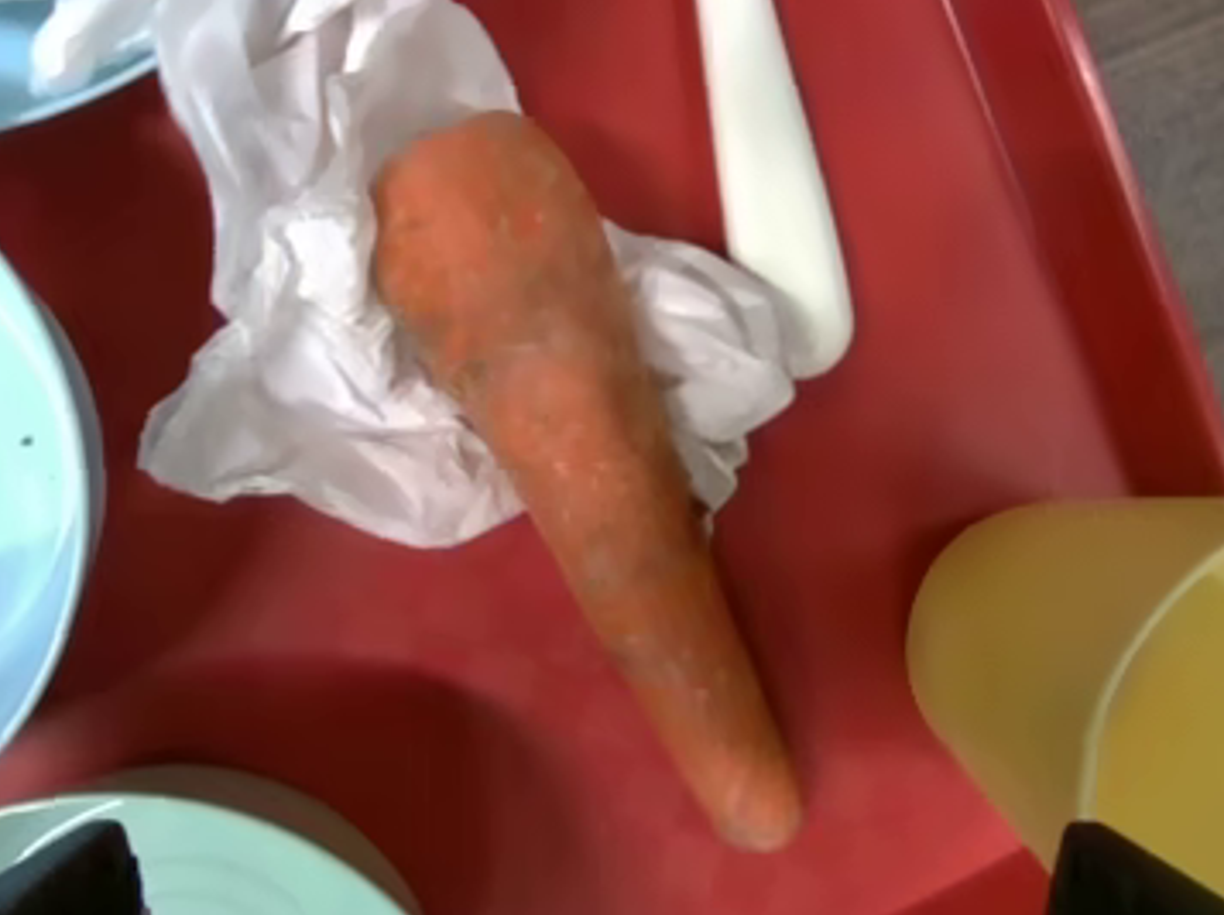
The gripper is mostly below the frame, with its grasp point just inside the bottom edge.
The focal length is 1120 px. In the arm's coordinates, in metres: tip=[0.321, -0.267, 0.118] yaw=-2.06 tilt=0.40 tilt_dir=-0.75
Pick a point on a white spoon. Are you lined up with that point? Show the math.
White spoon: pixel (759, 104)
Where the gripper would land: (531, 614)
Gap right in the image ≈ 0.041 m
Gap up in the image ≈ 0.097 m
Image right, in the arm's axes = (cos(yaw), sin(yaw)) = (cos(-2.06), sin(-2.06)) = (-0.470, -0.883)
Image up, in the arm's axes = (-sin(yaw), cos(yaw)) = (0.883, -0.470)
Move = gap right × image right + gap up × image up = 0.041 × (-0.470, -0.883) + 0.097 × (0.883, -0.470) = (0.066, -0.082) m
New position = tip + move = (0.321, -0.267) + (0.066, -0.082) = (0.387, -0.349) m
Length of the move = √(0.066² + (-0.082)²) = 0.105 m
Lined up (within 0.02 m)? 0.105 ≥ 0.02, so no
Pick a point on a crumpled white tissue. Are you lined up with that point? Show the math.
Crumpled white tissue: pixel (313, 210)
Where the gripper would land: (531, 614)
Gap right in the image ≈ -0.035 m
Gap up in the image ≈ 0.071 m
Image right, in the arm's axes = (cos(yaw), sin(yaw)) = (cos(-2.06), sin(-2.06)) = (-0.470, -0.883)
Image up, in the arm's axes = (-sin(yaw), cos(yaw)) = (0.883, -0.470)
Move = gap right × image right + gap up × image up = -0.035 × (-0.470, -0.883) + 0.071 × (0.883, -0.470) = (0.079, -0.002) m
New position = tip + move = (0.321, -0.267) + (0.079, -0.002) = (0.400, -0.269) m
Length of the move = √(0.079² + (-0.002)²) = 0.079 m
Lined up (within 0.02 m)? 0.079 ≥ 0.02, so no
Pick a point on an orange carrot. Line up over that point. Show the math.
Orange carrot: pixel (588, 454)
Where the gripper would land: (531, 614)
Gap right in the image ≈ 0.008 m
Gap up in the image ≈ 0.032 m
Image right, in the arm's axes = (cos(yaw), sin(yaw)) = (cos(-2.06), sin(-2.06)) = (-0.470, -0.883)
Image up, in the arm's axes = (-sin(yaw), cos(yaw)) = (0.883, -0.470)
Move = gap right × image right + gap up × image up = 0.008 × (-0.470, -0.883) + 0.032 × (0.883, -0.470) = (0.024, -0.022) m
New position = tip + move = (0.321, -0.267) + (0.024, -0.022) = (0.345, -0.289) m
Length of the move = √(0.024² + (-0.022)²) = 0.033 m
Lined up before the move (within 0.02 m)? 0.033 ≥ 0.02, so no
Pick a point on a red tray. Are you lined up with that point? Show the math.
Red tray: pixel (1013, 313)
Where the gripper would land: (531, 614)
Gap right in the image ≈ 0.096 m
Gap up in the image ≈ 0.059 m
Image right, in the arm's axes = (cos(yaw), sin(yaw)) = (cos(-2.06), sin(-2.06)) = (-0.470, -0.883)
Image up, in the arm's axes = (-sin(yaw), cos(yaw)) = (0.883, -0.470)
Move = gap right × image right + gap up × image up = 0.096 × (-0.470, -0.883) + 0.059 × (0.883, -0.470) = (0.007, -0.112) m
New position = tip + move = (0.321, -0.267) + (0.007, -0.112) = (0.328, -0.379) m
Length of the move = √(0.007² + (-0.112)²) = 0.112 m
Lined up (within 0.02 m)? 0.112 ≥ 0.02, so no
